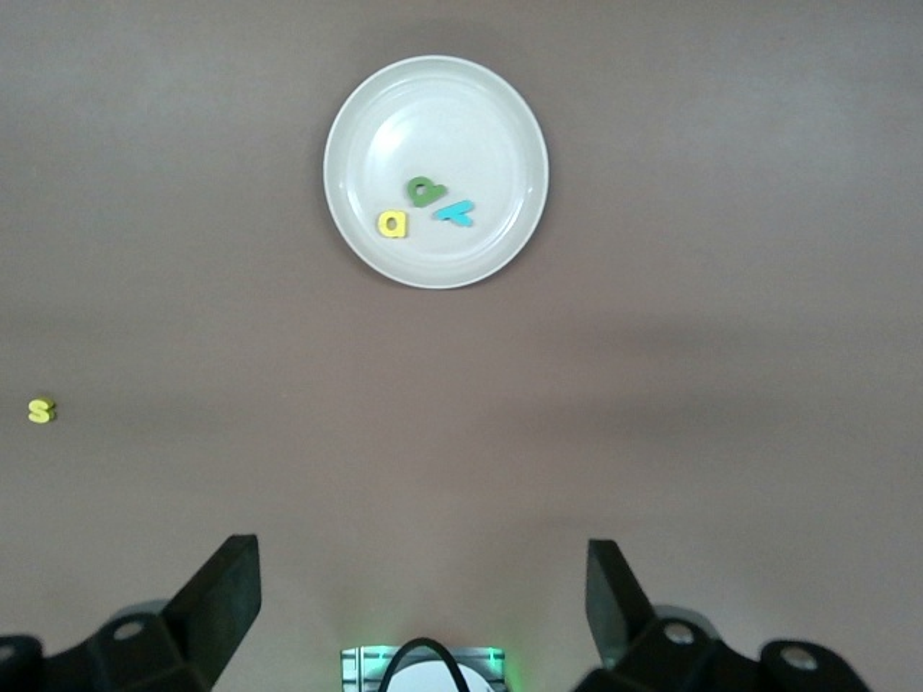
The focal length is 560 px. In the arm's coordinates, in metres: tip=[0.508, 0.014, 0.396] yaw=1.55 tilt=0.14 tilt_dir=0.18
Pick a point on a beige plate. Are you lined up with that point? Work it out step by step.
Beige plate: pixel (462, 121)
Where the gripper would land: (438, 306)
Gap right in the picture ≈ 0.024 m
Gap up in the picture ≈ 0.170 m
Picture right, in the arm's axes = (cos(yaw), sin(yaw)) = (cos(1.55), sin(1.55)) = (0.021, 1.000)
Picture up, in the arm's axes = (-sin(yaw), cos(yaw)) = (-1.000, 0.021)
Move = gap right × picture right + gap up × picture up = 0.024 × (0.021, 1.000) + 0.170 × (-1.000, 0.021) = (-0.169, 0.028) m
New position = tip + move = (0.508, 0.014) + (-0.169, 0.028) = (0.339, 0.042) m
Length of the move = √((-0.169)² + 0.028²) = 0.171 m
Lined up (within 0.02 m)? 0.171 ≥ 0.02, so no
